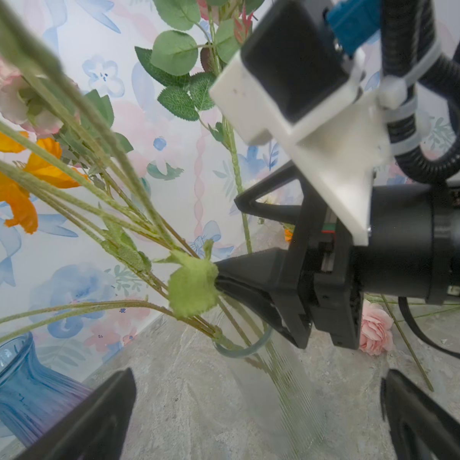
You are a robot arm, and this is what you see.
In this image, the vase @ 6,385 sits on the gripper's left.
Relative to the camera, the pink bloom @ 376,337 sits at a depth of 37 centimeters.
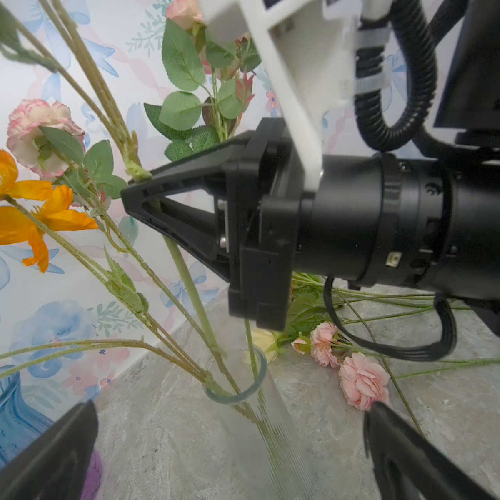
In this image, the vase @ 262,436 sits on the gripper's right.
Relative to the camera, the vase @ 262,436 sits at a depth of 29 centimeters.
